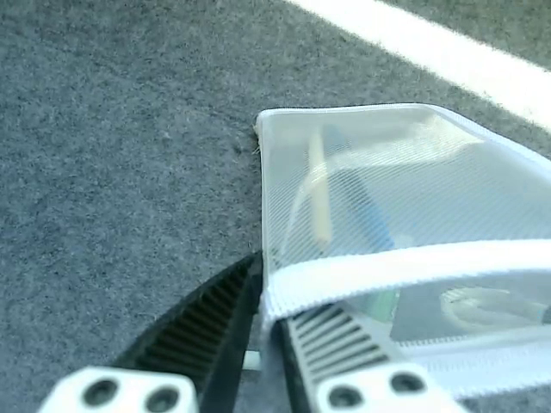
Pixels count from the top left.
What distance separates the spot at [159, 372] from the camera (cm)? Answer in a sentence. In camera coordinates, the spot at [159, 372] has a depth of 8.1 cm.
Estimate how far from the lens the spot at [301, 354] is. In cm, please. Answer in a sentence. Along the camera's viewing axis, the spot at [301, 354] is 8.8 cm out.
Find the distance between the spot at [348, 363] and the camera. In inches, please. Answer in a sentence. The range from the camera to the spot at [348, 363] is 3.3 in.
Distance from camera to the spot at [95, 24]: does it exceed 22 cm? yes
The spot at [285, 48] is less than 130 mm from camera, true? no
